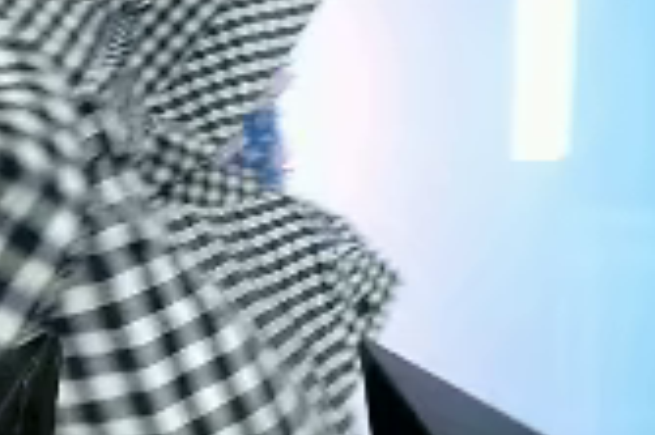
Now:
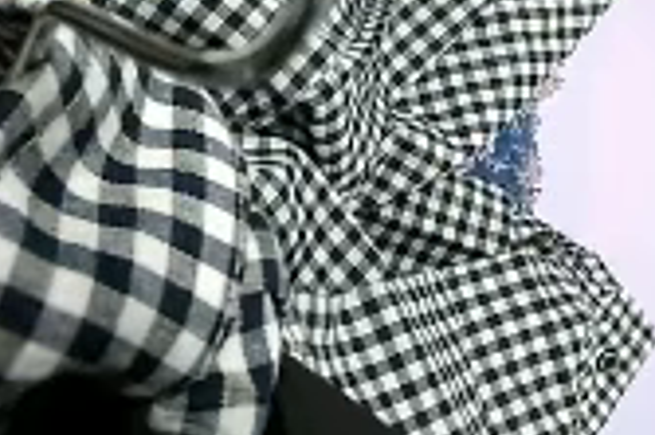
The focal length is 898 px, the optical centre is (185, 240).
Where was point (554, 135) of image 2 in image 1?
[281, 111]
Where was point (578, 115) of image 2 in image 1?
[297, 92]
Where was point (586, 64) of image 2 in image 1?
[295, 50]
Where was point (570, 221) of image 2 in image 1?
[306, 180]
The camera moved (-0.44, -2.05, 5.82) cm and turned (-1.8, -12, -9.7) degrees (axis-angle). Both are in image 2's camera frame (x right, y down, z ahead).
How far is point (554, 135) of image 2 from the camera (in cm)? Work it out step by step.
In image 1: (281, 111)
Lens distortion: small
Without the rotation = (281, 111) rotated by (1.8, 12, 9.7) degrees = (503, 111)
Parallax in x = 503 - 554 = -51 px
Pixels from centre = 503 - 185 = 318 px
Depth = (focal length * move right - pixels from centre * move ahead) / parallax = (898 * (-0.44) - 318 * 5.82) / (-51) = (-395.12 - 1850.76) / (-51) = -2245.88 / (-51) = 44.0 cm
